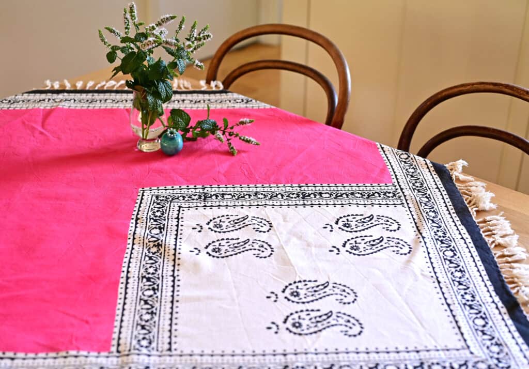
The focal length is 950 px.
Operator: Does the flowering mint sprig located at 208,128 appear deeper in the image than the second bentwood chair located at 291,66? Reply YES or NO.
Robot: NO
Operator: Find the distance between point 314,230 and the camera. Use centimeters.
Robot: Around 189 cm
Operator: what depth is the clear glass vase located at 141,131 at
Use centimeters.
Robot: Around 215 cm
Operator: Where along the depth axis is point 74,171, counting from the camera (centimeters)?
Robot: Around 207 cm
